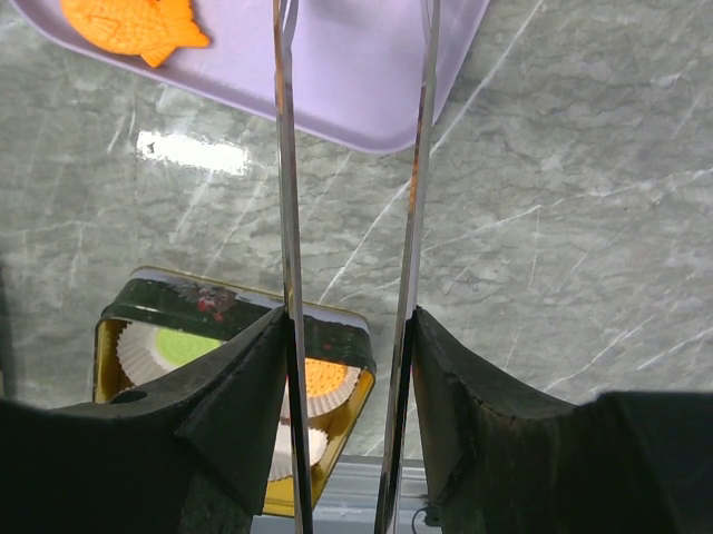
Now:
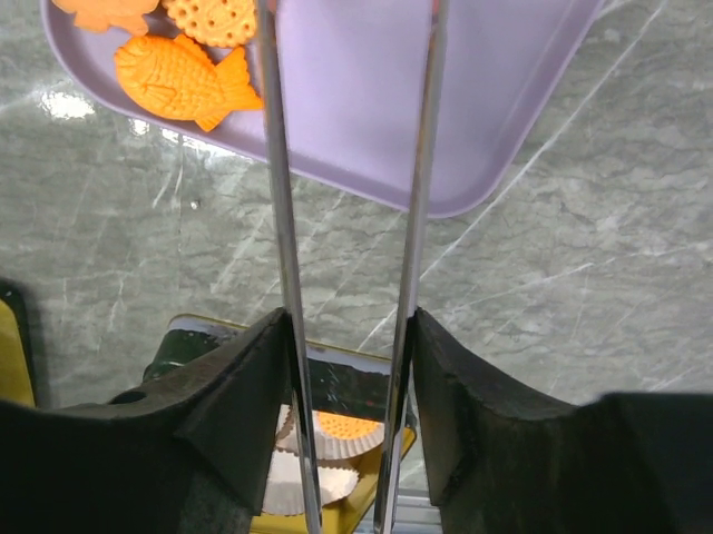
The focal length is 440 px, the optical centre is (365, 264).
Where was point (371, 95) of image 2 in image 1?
[311, 32]
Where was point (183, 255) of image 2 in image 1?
[140, 203]
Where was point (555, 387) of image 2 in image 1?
[518, 340]
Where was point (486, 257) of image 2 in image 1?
[436, 200]
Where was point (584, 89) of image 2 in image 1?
[514, 25]
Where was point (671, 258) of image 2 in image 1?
[617, 199]
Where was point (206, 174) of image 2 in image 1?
[158, 117]
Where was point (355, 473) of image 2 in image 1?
[324, 434]
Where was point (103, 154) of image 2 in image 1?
[56, 97]
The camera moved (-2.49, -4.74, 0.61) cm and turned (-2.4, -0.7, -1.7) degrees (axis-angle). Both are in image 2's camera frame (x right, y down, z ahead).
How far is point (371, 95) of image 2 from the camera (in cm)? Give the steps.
Same point in image 1: (311, 32)
Lens distortion: small
With the camera's turn undone = (311, 32) rotated by (2.4, 0.7, 1.7) degrees = (323, 7)
Disparity in y = 7 - 95 = -88 px
Pixels from centre = 7 - 264 = -257 px
Depth = (focal length * move down - pixels from centre * move ahead) / disparity = (440 * (-4.74) - (-257) * 0.61) / (-88) = (-2085.6 - (-156.77)) / (-88) = -1928.83 / (-88) = 21.9 cm
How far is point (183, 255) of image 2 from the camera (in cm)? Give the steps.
Same point in image 1: (140, 203)
Lens distortion: small
With the camera's turn undone = (140, 203) rotated by (2.4, 0.7, 1.7) degrees = (147, 178)
Disparity in y = 178 - 255 = -77 px
Pixels from centre = 178 - 264 = -86 px
Depth = (focal length * move down - pixels from centre * move ahead) / disparity = (440 * (-4.74) - (-86) * 0.61) / (-77) = (-2085.6 - (-52.46)) / (-77) = -2033.14 / (-77) = 26.4 cm
